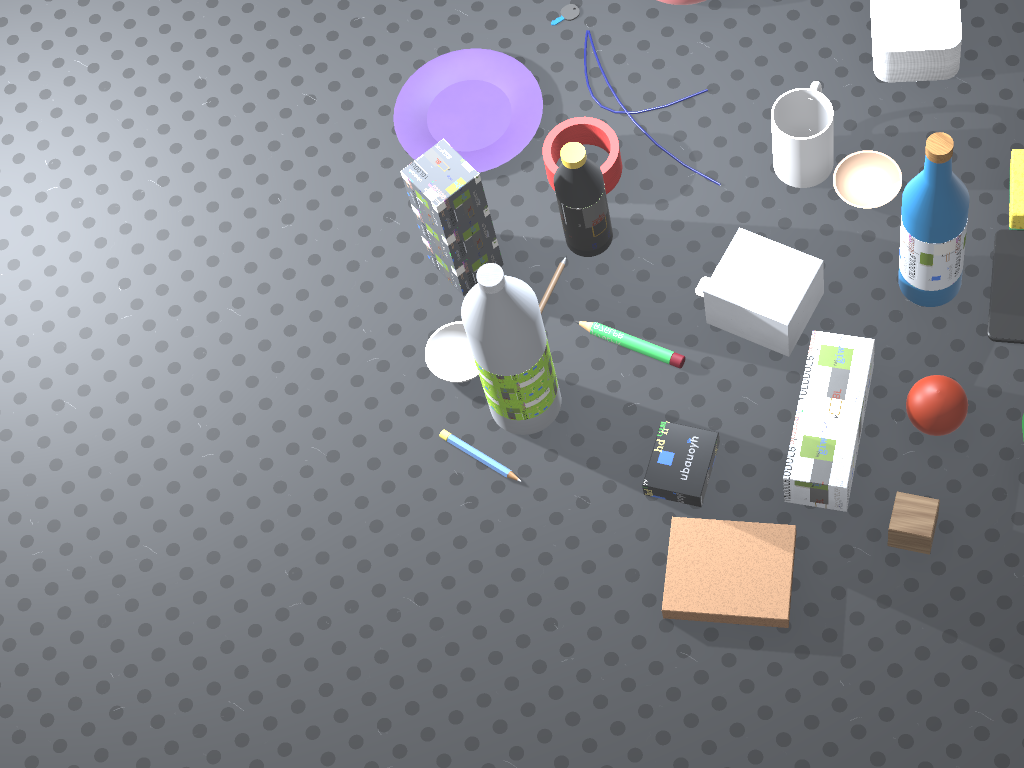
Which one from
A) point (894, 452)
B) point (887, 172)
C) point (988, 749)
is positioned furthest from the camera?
point (887, 172)

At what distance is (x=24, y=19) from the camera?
10.044ft

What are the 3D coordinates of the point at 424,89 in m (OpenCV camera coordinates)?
(-0.115, -0.388, 2.905)

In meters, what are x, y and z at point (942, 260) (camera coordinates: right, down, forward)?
(0.503, -0.144, 2.574)

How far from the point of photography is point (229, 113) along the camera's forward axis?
9.650ft

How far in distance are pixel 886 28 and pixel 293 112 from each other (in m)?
0.786

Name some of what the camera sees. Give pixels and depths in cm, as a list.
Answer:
- bottle (933, 228): 251.0 cm
- ball (937, 405): 253.6 cm

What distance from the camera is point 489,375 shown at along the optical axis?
2541 millimetres

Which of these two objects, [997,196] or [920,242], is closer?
[920,242]

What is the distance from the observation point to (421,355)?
8.967ft

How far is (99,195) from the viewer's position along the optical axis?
2.908m

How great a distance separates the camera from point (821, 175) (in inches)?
108.54

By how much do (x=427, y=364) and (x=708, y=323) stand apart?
348 mm

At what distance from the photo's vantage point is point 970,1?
112.89 inches

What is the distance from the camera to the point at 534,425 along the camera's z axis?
2646mm

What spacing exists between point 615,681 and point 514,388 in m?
0.356

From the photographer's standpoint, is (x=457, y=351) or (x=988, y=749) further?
(x=457, y=351)

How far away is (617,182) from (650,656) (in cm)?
64.0
